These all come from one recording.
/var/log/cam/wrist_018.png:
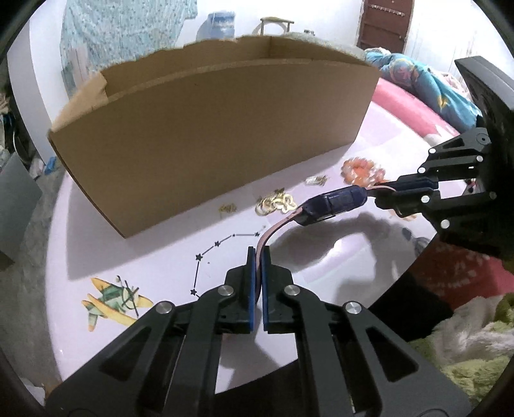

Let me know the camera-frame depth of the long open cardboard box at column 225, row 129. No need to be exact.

Approximately 13 cm

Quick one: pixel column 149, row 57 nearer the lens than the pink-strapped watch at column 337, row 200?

No

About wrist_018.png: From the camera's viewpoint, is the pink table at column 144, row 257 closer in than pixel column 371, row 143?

Yes

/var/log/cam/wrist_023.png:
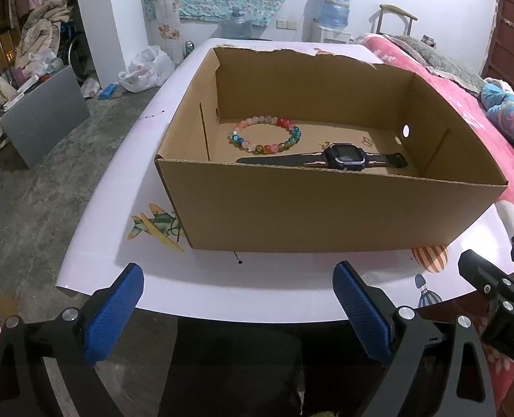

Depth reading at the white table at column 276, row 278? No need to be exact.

Approximately 20 cm

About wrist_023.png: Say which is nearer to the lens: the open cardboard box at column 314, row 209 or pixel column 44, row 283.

The open cardboard box at column 314, row 209

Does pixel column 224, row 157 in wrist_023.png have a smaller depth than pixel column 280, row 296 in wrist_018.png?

No

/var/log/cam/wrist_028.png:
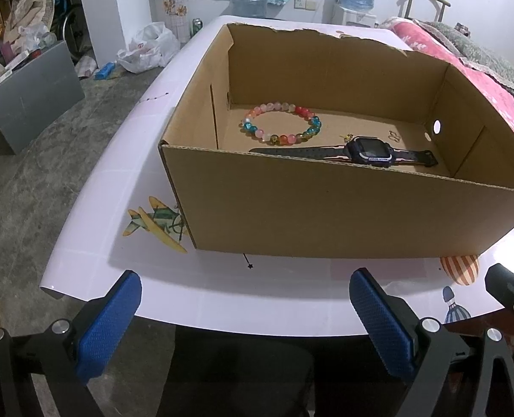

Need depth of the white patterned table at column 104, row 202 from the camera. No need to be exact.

Approximately 23 cm

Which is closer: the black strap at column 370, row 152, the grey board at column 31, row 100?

The black strap

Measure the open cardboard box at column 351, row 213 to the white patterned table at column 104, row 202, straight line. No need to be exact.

Approximately 22 cm

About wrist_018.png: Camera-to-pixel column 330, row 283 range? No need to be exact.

Approximately 13 cm

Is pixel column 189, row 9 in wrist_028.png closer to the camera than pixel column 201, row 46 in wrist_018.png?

No

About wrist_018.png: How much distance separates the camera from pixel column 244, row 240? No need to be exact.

Approximately 14 cm

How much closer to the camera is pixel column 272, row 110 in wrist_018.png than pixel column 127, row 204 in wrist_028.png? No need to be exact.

10 cm

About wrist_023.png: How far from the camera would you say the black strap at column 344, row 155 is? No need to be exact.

Approximately 27 cm

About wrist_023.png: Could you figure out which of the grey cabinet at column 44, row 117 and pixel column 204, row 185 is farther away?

The grey cabinet at column 44, row 117

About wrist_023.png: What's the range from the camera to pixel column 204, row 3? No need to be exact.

Approximately 136 cm

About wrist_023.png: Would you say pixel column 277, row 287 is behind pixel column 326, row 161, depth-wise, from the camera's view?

No

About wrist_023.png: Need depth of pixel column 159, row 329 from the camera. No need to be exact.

Approximately 58 cm

